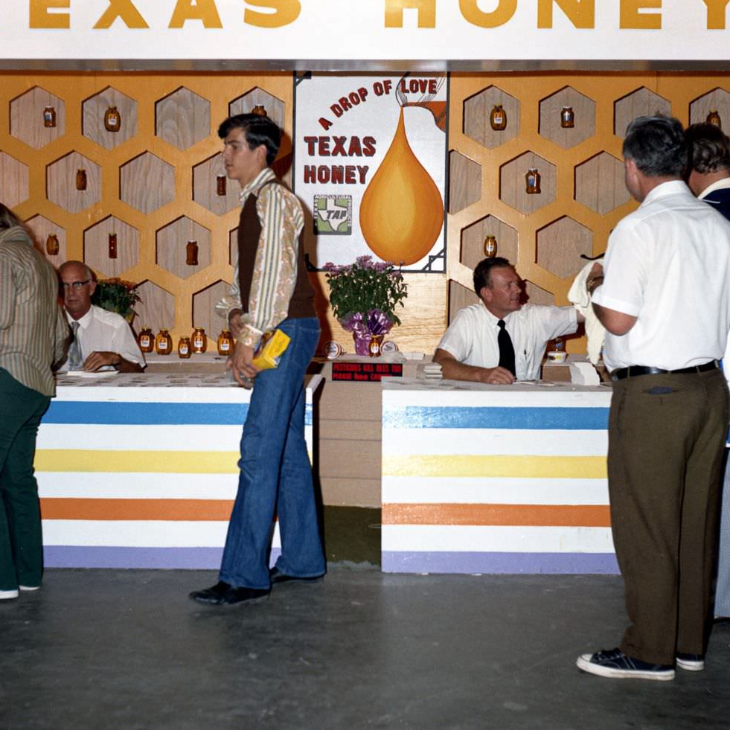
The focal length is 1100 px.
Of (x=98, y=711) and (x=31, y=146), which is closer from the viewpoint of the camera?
(x=98, y=711)

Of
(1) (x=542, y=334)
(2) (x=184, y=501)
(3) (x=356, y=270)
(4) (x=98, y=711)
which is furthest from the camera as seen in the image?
(3) (x=356, y=270)

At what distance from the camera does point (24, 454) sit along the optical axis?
355 cm

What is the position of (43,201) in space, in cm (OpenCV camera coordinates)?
(-192, -98, 650)

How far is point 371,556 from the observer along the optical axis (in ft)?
13.2

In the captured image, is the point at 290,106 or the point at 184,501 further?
the point at 290,106

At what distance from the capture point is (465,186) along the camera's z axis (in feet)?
21.6

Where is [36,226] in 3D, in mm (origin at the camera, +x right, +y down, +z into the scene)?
(-1980, -835, 6563)

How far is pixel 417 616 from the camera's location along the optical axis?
332 centimetres

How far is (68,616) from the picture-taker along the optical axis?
3.28 metres

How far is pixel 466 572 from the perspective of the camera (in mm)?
3783

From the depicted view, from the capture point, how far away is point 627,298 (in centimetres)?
270

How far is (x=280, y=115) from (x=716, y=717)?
4690mm

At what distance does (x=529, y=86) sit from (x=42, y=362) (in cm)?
398

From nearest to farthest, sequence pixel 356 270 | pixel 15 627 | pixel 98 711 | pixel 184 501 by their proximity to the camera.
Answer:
pixel 98 711 < pixel 15 627 < pixel 184 501 < pixel 356 270

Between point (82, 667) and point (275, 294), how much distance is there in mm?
1190

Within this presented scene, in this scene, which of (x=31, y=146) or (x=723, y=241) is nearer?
(x=723, y=241)

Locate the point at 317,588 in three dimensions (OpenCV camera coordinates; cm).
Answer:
(-16, 73, 358)

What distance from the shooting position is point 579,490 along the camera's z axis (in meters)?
3.76

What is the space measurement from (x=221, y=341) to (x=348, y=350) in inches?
31.0

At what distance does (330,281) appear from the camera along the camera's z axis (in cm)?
602

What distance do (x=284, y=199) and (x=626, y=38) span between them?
4.38ft

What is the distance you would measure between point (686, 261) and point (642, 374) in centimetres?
30
